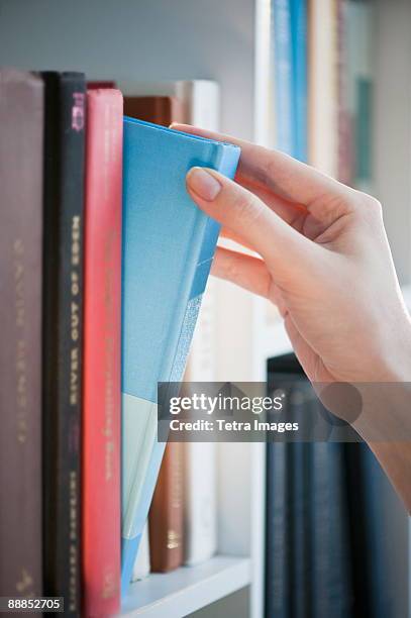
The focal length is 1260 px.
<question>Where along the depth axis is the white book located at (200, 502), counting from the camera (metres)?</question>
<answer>0.599 m</answer>
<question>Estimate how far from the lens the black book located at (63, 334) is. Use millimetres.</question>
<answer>482 mm</answer>
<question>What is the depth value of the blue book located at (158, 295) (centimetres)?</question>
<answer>50.4 cm</answer>
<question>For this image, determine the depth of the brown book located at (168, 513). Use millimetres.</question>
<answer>579 mm</answer>
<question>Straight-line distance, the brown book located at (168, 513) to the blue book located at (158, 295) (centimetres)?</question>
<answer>12.5 cm</answer>
